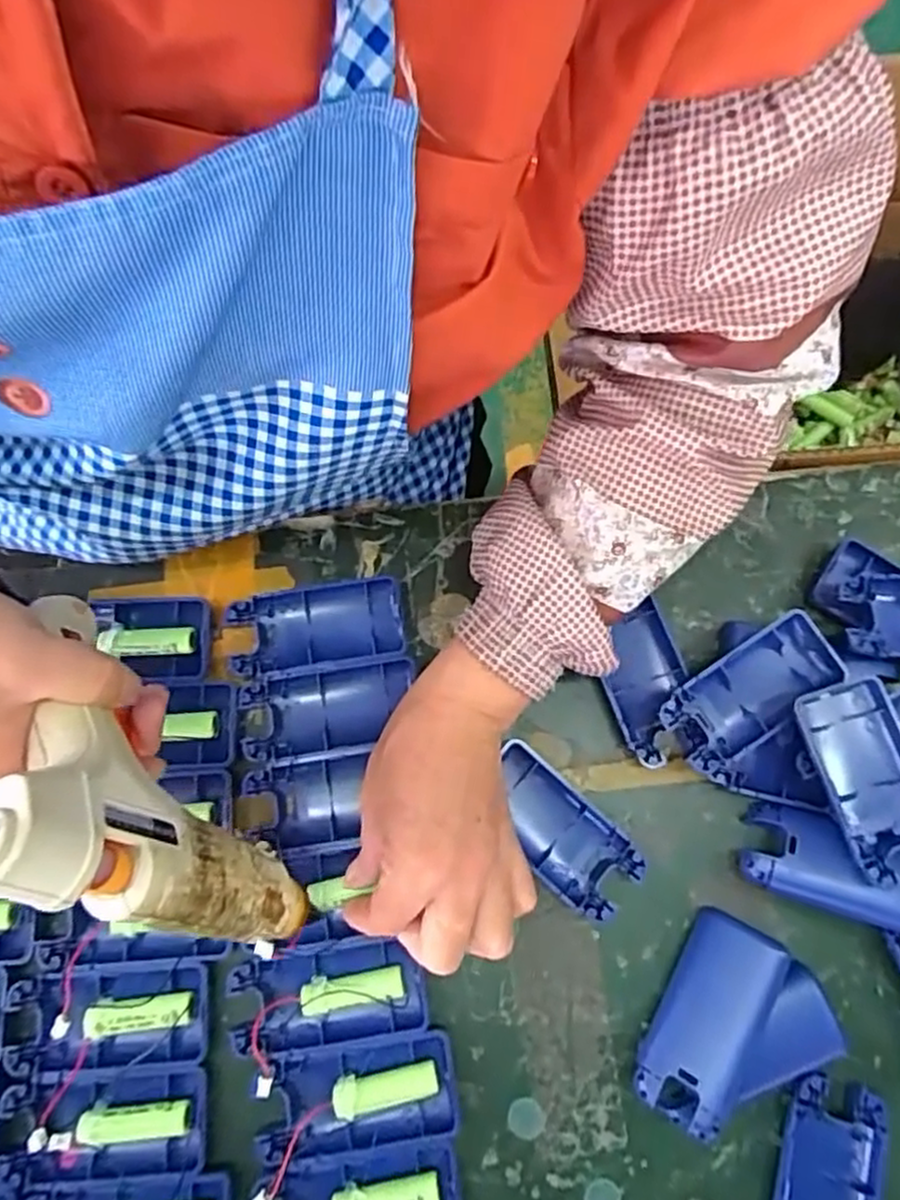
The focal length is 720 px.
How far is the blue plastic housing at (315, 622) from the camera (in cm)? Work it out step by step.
Edges: (225, 626), (400, 596)
True size ≈ 9.5 cm
Size in pixels = √((400 − 225)² + (626 − 596)²) = 178 px
Distance from the camera = focal length × true size / size in pixels = 720 × 9.5 / 178 = 38.4 cm
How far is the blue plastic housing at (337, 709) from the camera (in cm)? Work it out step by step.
Edges: (238, 716), (409, 686)
True size ≈ 9.1 cm
Size in pixels = √((409 − 238)² + (716 − 686)²) = 174 px
Distance from the camera = focal length × true size / size in pixels = 720 × 9.1 / 174 = 37.7 cm
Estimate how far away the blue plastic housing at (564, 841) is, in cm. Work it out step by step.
Edges: (501, 749), (641, 878)
True size ≈ 9.7 cm
Size in pixels = √((641 − 501)² + (878 − 749)²) = 190 px
Distance from the camera = focal length × true size / size in pixels = 720 × 9.7 / 190 = 36.8 cm
